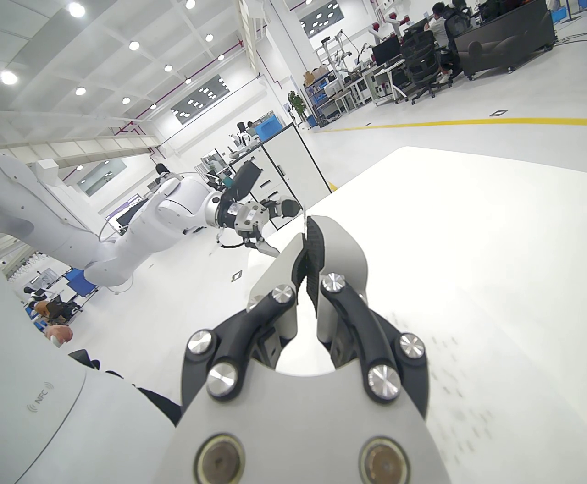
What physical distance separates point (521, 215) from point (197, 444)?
39.7 cm

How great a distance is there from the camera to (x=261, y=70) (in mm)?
5754

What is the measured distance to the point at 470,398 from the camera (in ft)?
0.563

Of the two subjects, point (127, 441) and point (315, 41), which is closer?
point (127, 441)

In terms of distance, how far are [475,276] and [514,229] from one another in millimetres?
88

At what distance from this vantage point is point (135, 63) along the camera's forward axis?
13.745 feet

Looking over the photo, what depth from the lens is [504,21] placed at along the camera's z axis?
232.5cm

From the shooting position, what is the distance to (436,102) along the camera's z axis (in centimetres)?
322.9

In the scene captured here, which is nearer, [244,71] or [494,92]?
[494,92]

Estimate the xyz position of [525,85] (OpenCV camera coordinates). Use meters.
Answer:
(2.343, -1.478, 2.084)

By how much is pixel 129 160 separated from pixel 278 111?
4.264 meters

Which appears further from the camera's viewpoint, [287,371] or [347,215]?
[347,215]

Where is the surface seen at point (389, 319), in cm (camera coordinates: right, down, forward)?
(11.3, 11.3, 27.0)

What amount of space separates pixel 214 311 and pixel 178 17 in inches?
209.91

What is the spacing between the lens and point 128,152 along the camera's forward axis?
557.3 centimetres

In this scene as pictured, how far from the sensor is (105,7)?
2703 mm

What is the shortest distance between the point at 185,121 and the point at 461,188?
7.065 meters

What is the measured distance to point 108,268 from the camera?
0.449m

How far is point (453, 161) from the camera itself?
1.516ft

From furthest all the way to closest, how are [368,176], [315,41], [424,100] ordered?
[315,41]
[424,100]
[368,176]

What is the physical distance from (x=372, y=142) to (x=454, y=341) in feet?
11.700

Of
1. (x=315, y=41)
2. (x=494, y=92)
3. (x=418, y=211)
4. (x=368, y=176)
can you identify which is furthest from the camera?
(x=315, y=41)

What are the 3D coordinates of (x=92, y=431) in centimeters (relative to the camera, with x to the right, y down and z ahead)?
(-26.2, 25.7, 23.3)
